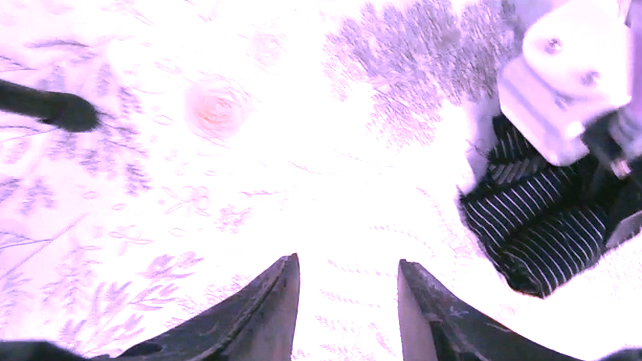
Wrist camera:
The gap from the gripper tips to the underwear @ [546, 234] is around 181 millimetres.
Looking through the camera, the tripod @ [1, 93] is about 180 millimetres away.
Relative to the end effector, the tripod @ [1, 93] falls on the left.
